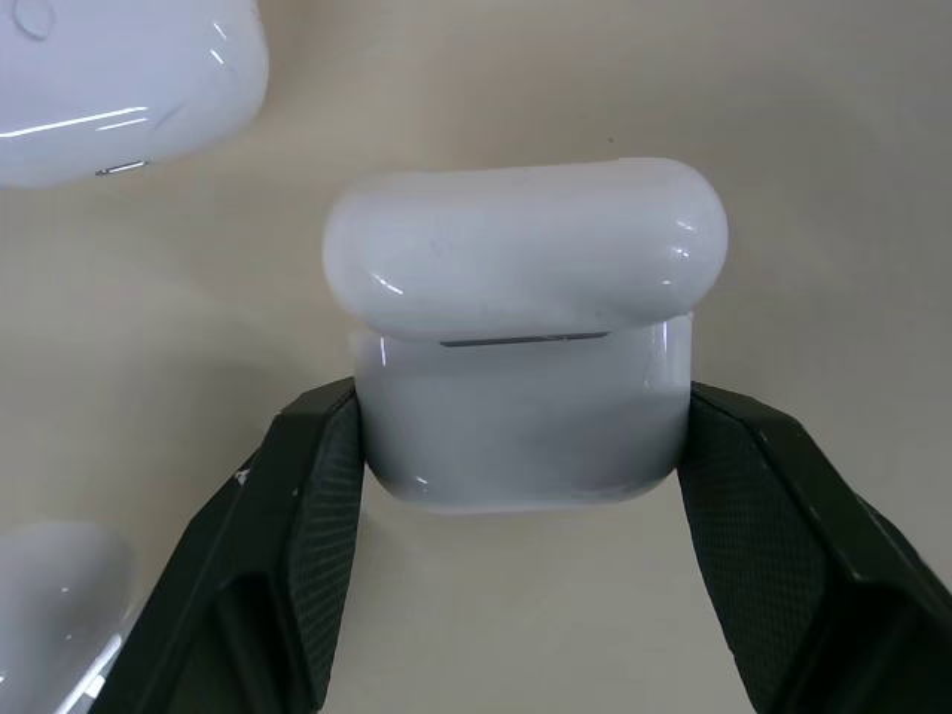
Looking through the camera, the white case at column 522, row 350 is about 8.0 centimetres away.
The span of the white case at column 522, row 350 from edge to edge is 4.8 centimetres.
